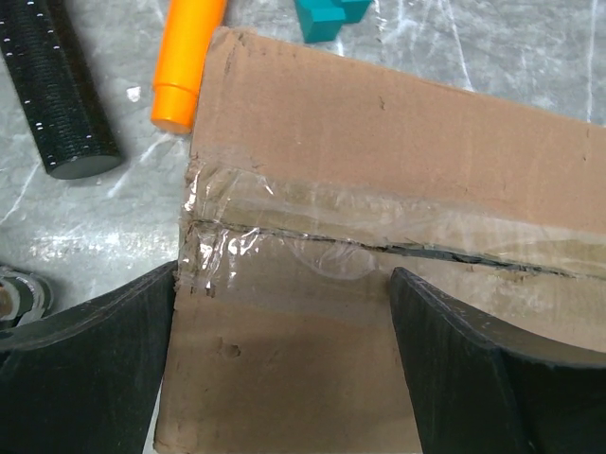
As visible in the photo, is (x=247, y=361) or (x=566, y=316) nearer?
(x=247, y=361)

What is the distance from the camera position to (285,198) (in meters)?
0.14

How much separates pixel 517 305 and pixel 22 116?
11.33 inches

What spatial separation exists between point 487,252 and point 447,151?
48 mm

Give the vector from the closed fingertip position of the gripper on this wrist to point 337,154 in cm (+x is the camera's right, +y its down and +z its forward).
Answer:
(2.1, -4.8, 0.3)

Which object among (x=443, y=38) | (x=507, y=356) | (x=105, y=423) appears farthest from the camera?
(x=443, y=38)

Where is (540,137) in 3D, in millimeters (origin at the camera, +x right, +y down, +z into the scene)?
(117, -45, 180)

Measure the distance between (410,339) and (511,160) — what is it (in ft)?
0.35

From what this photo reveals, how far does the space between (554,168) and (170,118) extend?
0.21 m

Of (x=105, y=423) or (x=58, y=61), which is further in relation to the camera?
(x=58, y=61)

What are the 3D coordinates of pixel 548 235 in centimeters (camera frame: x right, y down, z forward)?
(11.7, 0.3, 17.3)

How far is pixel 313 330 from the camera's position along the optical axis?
14.1cm

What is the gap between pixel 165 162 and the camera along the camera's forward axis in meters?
0.24

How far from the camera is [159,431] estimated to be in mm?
125

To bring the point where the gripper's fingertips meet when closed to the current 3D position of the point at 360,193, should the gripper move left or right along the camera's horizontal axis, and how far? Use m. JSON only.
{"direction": "right", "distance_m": 0.030}

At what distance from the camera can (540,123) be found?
0.18m

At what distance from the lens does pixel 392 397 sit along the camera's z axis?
0.478ft

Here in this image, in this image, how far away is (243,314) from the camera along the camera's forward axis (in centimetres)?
13.5

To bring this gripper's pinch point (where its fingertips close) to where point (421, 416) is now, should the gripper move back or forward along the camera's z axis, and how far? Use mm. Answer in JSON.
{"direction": "back", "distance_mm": 41}

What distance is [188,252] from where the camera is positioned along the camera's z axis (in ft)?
0.43

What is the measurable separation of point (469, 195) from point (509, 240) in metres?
0.03

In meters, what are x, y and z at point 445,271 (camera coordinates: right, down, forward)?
(0.060, 0.018, 0.155)

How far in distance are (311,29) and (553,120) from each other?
164mm

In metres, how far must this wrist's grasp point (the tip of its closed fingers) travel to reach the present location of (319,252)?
0.02

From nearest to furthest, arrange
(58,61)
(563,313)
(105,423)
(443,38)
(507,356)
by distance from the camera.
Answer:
(507,356) < (105,423) < (563,313) < (58,61) < (443,38)

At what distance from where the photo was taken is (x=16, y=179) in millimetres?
215

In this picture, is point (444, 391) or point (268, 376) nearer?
point (444, 391)
